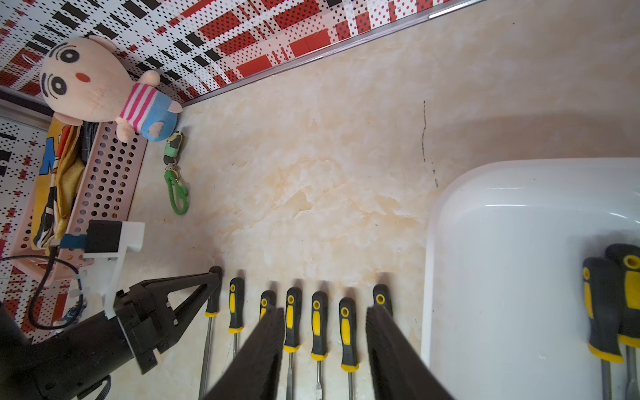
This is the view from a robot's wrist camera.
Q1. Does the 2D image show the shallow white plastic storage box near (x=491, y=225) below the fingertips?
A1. No.

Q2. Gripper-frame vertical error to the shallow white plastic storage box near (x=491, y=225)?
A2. Go 0.8 in down.

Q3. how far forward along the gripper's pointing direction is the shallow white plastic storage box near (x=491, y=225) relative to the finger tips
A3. About 4.2 in.

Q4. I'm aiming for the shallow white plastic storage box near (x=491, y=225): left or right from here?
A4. Right, judging by the image.

